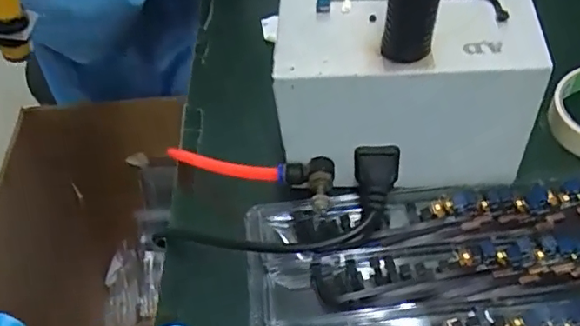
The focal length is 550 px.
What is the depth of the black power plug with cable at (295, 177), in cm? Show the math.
Endpoints: (168, 155), (400, 152)
Actual size ≈ 15.3 cm
Size in the image = √((400 − 168)² + (155 − 152)²) = 232 px
Depth = focal length × actual size ÷ size in the image = 550 × 15.3 ÷ 232 = 36.3 cm
